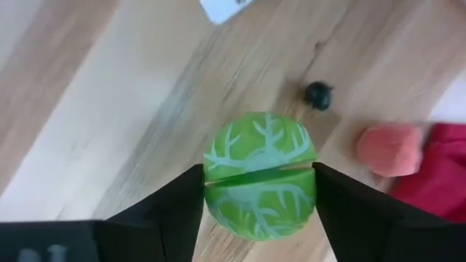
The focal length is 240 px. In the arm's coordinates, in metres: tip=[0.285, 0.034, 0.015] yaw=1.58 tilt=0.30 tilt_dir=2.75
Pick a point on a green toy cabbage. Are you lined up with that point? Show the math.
Green toy cabbage: pixel (260, 185)
Where the gripper would land: (257, 174)
Error right in the image ≈ -0.004 m
Error up in the image ≈ 0.002 m
Image right, in the arm's axes = (cos(yaw), sin(yaw)) = (cos(1.58), sin(1.58)) = (-0.009, 1.000)
Image up, in the arm's axes = (-sin(yaw), cos(yaw)) = (-1.000, -0.009)
Move = error right × image right + error up × image up = -0.004 × (-0.009, 1.000) + 0.002 × (-1.000, -0.009) = (-0.002, -0.004) m
Goal = tip + move = (0.285, 0.034) + (-0.002, -0.004) = (0.283, 0.030) m
Distance to move = √((-0.002)² + (-0.004)²) = 0.004 m
Lined up (within 0.02 m)? 0.004 < 0.02, so yes
